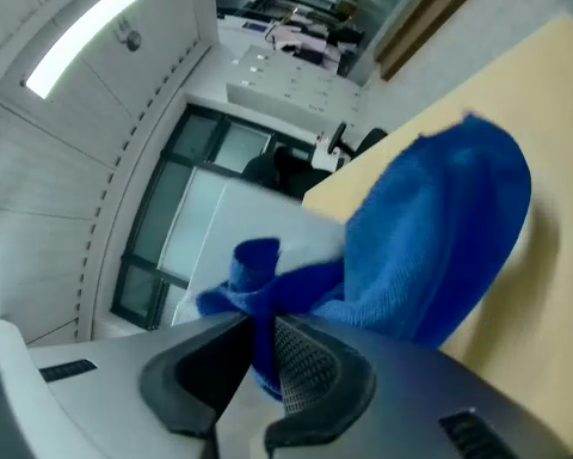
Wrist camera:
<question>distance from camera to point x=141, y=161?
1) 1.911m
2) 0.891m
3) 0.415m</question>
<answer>1) 1.911m</answer>
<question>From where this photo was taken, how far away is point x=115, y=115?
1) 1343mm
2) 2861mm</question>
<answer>1) 1343mm</answer>
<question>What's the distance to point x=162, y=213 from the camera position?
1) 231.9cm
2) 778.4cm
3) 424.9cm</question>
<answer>1) 231.9cm</answer>
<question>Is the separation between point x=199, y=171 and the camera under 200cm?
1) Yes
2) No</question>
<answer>2) No</answer>
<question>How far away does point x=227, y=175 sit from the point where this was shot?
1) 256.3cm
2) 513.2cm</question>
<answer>1) 256.3cm</answer>
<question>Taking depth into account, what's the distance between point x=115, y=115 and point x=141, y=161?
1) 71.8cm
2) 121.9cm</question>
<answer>1) 71.8cm</answer>
